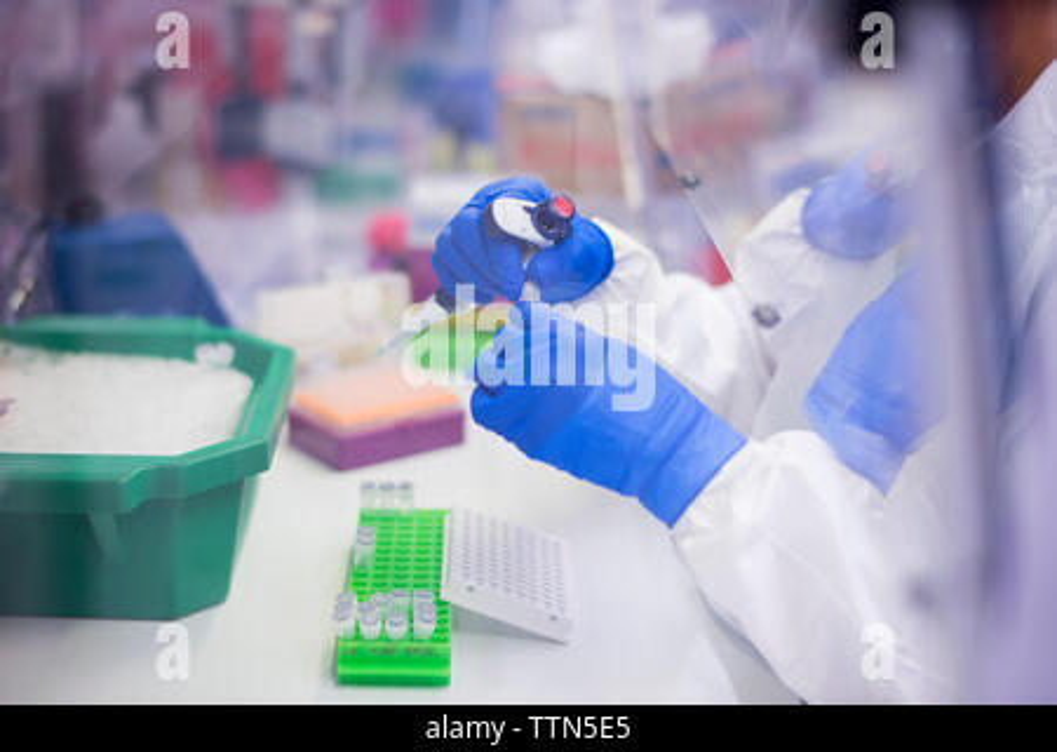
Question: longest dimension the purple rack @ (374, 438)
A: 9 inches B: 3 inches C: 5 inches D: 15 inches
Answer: C

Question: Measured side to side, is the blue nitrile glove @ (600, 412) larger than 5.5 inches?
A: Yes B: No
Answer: B

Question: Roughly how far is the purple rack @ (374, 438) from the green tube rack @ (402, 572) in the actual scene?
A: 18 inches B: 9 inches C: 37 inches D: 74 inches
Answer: B

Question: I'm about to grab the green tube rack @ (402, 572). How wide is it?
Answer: 3 inches

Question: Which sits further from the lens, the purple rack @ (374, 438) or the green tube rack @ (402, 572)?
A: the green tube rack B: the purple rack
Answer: B

